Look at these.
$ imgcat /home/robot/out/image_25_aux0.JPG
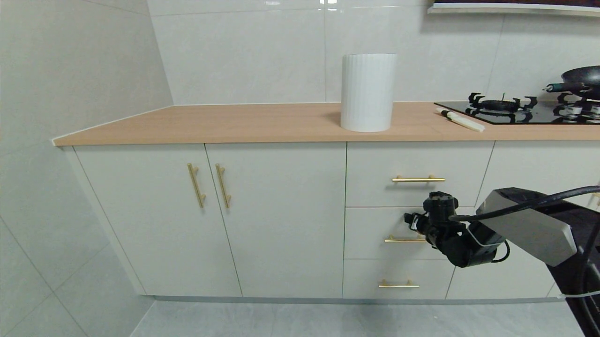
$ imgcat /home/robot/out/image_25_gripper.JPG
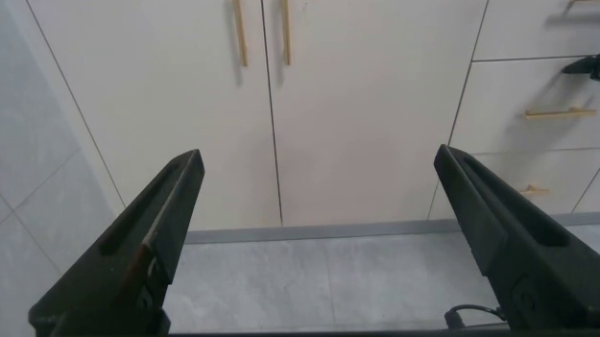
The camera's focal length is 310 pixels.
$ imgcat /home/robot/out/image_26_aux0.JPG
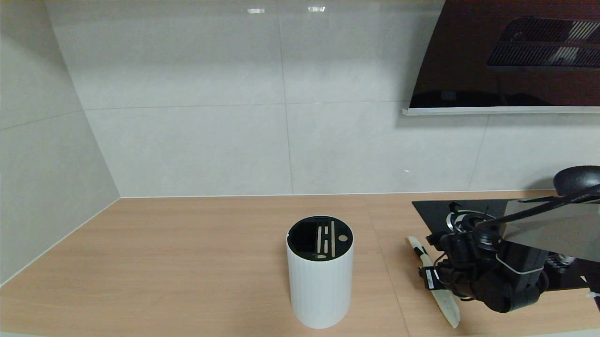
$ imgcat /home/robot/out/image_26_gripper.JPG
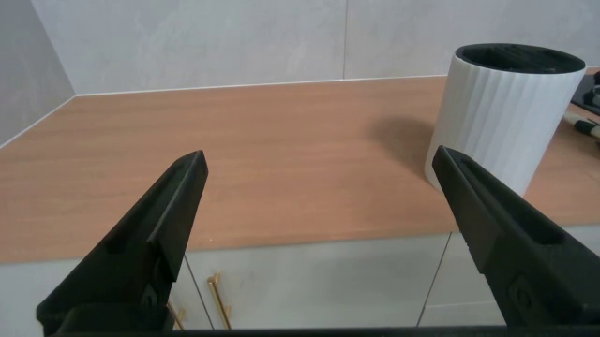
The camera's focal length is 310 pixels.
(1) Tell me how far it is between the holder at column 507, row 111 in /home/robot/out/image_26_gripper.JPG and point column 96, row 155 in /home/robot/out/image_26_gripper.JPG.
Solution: 26.2 inches
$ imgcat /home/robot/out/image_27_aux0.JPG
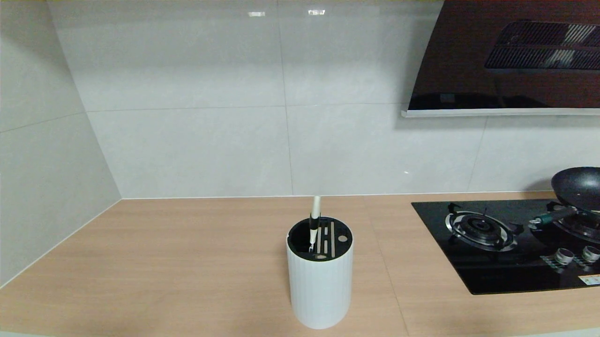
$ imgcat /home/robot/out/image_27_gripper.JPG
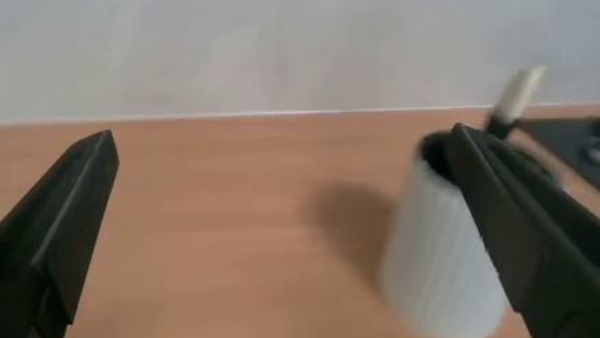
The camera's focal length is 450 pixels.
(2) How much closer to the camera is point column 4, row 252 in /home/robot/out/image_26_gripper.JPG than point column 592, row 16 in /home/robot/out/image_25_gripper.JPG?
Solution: 7.4 inches
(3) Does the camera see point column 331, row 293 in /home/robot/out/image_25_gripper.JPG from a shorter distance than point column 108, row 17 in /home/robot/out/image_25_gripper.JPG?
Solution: no
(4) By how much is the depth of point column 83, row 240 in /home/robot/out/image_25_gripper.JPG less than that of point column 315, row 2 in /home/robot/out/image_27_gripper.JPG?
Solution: 6.7 inches
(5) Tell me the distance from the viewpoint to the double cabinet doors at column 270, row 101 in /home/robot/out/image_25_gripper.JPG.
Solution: 25.0 inches
